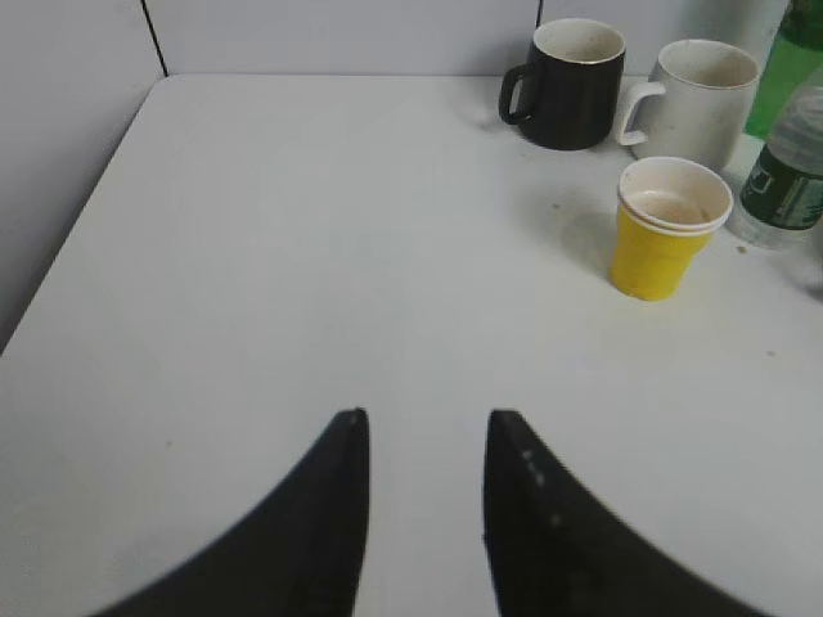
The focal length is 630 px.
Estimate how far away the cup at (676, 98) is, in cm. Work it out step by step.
Physical size ≈ 9.4 cm
Edge pixels: (636, 85), (744, 121)
Apparent size = sqrt((744 - 636)^2 + (121 - 85)^2) = 114 px
Depth = focal length * physical size / apparent size = 630 * 9.4 / 114 = 51.9 cm
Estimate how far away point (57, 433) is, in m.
0.382
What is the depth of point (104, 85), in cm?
60.3
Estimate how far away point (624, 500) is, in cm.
35.2
